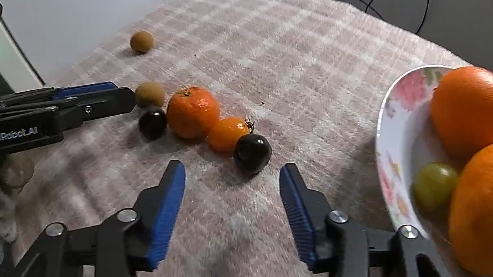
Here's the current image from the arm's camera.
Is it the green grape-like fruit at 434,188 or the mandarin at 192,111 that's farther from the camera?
the mandarin
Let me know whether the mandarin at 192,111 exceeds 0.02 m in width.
yes
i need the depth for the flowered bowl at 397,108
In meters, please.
around 0.14 m
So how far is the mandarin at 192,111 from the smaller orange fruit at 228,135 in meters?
around 0.03 m
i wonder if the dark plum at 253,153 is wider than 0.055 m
no
